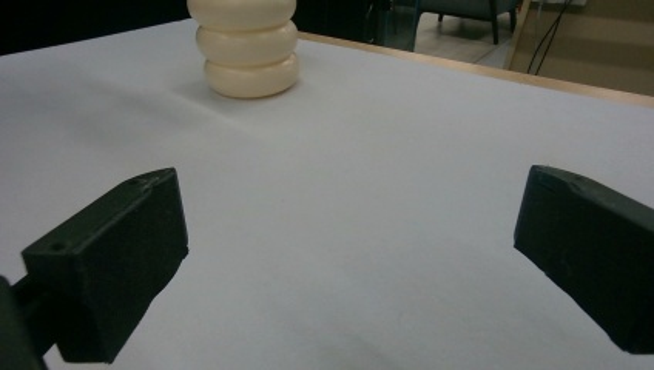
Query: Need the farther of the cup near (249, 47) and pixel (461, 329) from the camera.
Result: cup near (249, 47)
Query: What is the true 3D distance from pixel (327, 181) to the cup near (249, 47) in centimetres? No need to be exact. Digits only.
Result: 16
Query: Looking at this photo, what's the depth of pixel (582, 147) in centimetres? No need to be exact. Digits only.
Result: 26
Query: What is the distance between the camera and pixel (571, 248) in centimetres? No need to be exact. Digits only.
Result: 8
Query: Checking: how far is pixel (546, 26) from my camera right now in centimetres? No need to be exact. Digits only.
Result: 124
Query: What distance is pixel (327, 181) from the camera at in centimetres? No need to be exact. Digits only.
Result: 23
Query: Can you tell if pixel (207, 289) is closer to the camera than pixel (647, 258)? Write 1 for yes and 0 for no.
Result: 0
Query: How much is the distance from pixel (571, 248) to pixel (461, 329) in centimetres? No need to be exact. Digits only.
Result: 9
